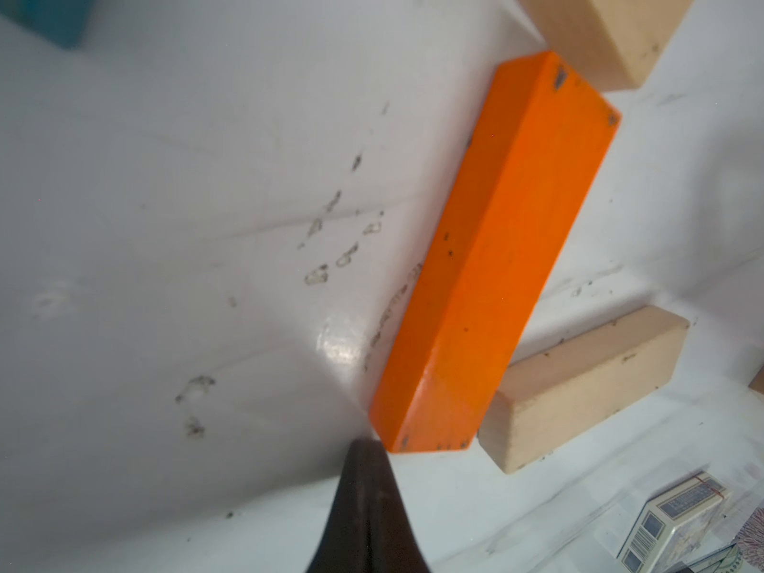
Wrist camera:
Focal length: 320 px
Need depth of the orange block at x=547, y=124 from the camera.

The camera is 65 mm from the orange block at x=547, y=124.

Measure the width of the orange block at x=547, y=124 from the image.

About 30 mm.

